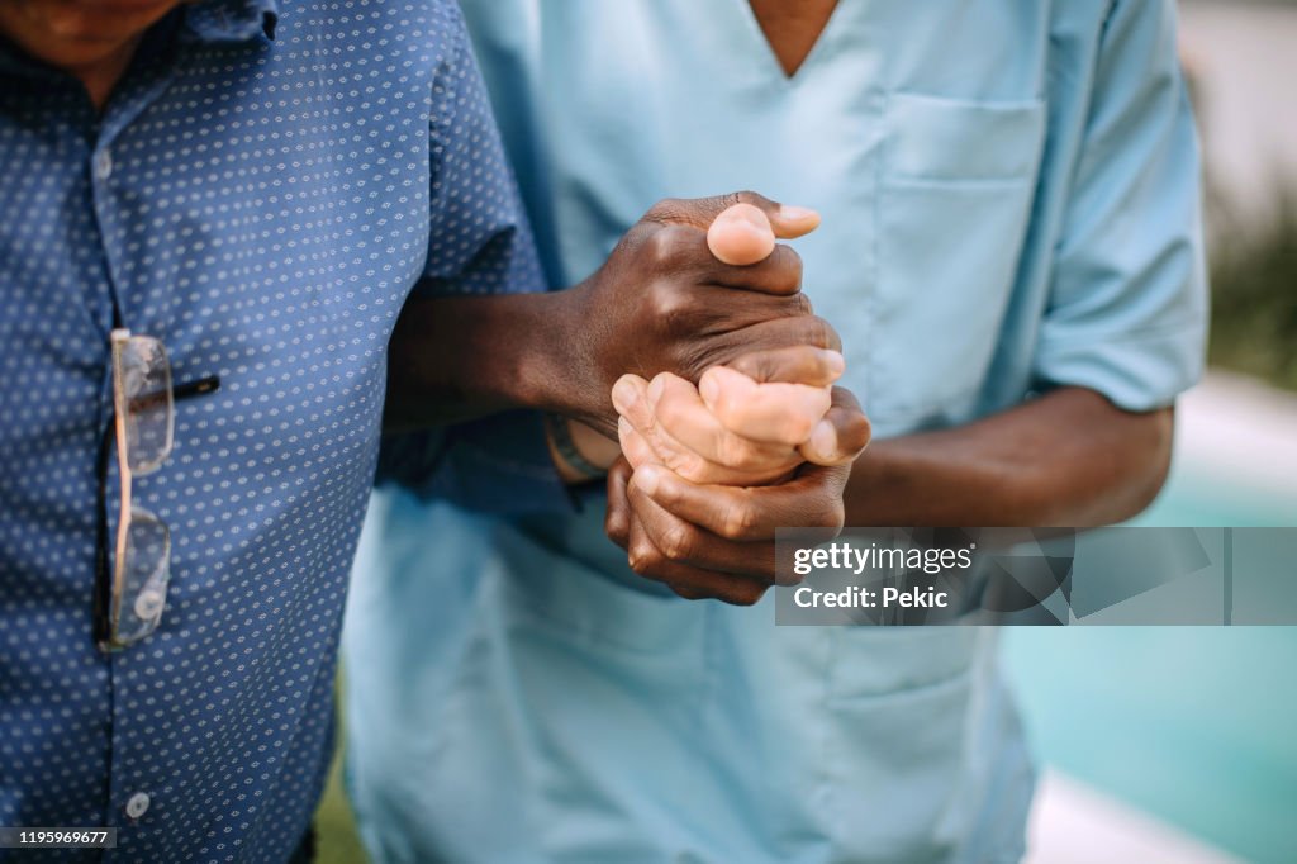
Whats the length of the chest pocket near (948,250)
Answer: 18.1 cm.
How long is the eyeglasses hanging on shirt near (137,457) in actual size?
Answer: 13.8 cm.
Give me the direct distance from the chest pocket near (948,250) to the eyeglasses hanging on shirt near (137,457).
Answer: 45.3 cm.
